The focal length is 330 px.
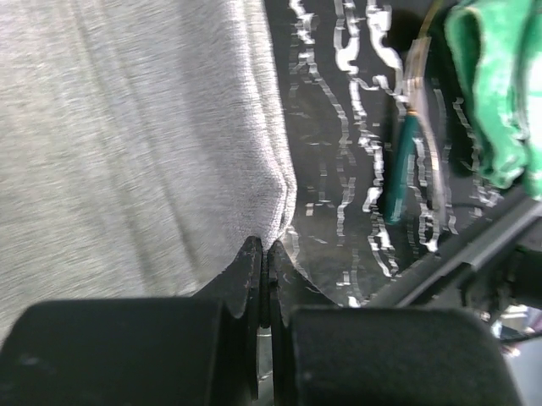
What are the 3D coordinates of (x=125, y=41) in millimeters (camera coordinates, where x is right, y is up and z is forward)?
(-67, 75, 150)

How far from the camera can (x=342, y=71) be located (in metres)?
0.226

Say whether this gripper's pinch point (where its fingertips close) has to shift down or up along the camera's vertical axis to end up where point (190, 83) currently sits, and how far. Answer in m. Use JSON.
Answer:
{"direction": "up", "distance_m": 0.078}

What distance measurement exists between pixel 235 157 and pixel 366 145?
124mm

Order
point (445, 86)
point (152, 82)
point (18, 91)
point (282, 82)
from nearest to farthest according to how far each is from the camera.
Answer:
point (18, 91) → point (152, 82) → point (282, 82) → point (445, 86)

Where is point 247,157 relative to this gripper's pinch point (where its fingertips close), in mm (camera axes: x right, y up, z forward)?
(-9, 42, 4)

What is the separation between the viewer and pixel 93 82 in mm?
147

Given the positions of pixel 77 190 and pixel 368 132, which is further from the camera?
pixel 368 132

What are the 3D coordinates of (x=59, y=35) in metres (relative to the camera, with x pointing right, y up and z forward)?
(-0.090, 0.072, 0.139)

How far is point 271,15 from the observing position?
193mm

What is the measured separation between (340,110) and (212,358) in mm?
217

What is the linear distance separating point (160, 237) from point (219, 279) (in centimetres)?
8.4

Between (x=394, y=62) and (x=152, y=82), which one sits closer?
(x=152, y=82)

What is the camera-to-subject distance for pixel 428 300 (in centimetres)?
30.2

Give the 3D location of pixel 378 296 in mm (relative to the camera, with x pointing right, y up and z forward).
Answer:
(86, -73, 266)

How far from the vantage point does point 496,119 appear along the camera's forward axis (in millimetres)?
310

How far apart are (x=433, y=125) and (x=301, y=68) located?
0.147 m

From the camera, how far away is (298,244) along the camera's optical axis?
0.710 ft

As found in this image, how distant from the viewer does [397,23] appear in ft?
0.828

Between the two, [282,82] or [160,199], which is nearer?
[160,199]

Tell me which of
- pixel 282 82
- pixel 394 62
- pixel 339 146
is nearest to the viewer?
pixel 282 82

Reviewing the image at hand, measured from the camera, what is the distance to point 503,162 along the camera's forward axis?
0.314 m

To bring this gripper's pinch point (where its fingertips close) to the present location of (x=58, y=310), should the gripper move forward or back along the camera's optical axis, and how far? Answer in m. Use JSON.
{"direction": "back", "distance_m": 0.116}

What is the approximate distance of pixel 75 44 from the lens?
0.466 ft

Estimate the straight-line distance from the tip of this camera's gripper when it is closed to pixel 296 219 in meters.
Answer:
0.068

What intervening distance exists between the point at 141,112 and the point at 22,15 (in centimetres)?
5.5
